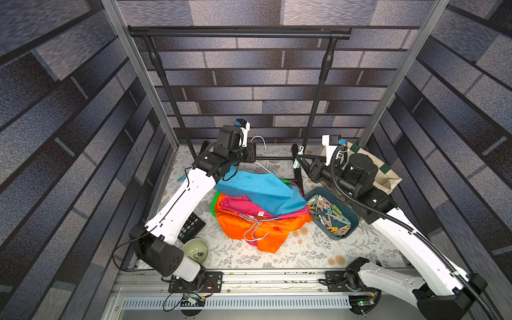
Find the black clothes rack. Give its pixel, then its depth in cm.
(331, 36), 57.0 cm
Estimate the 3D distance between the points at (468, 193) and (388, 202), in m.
0.377
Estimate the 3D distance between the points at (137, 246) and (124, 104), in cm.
63.3
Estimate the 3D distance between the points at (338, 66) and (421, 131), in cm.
45.3
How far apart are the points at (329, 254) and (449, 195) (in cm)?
48.6
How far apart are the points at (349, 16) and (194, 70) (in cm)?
69.3
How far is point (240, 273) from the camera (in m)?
0.787
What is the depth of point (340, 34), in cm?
56.5
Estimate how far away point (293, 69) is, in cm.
91.9
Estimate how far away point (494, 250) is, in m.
0.559
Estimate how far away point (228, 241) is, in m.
0.859
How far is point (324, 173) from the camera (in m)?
0.570
